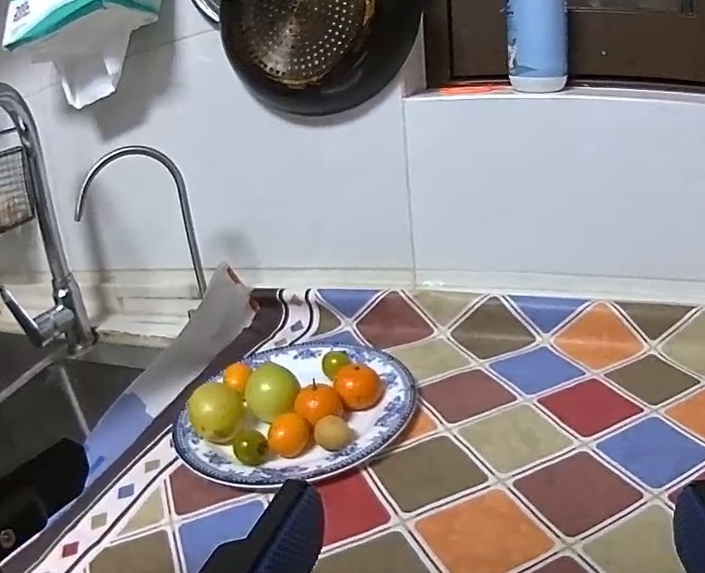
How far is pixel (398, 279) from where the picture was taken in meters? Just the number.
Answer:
0.614
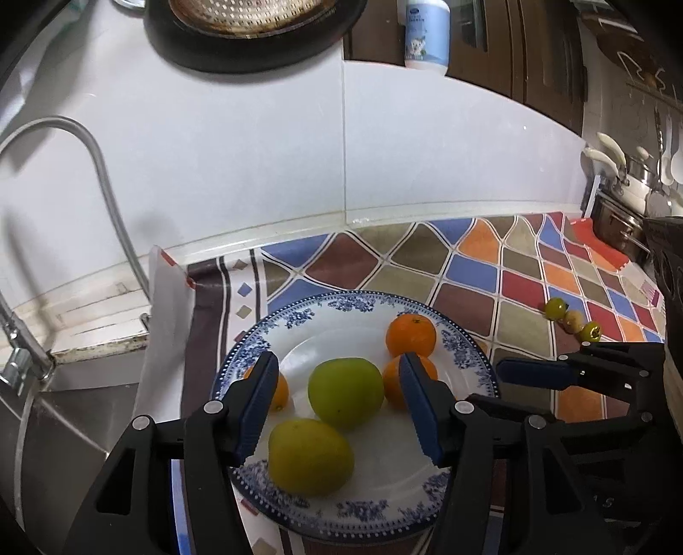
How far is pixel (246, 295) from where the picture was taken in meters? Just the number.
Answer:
0.280
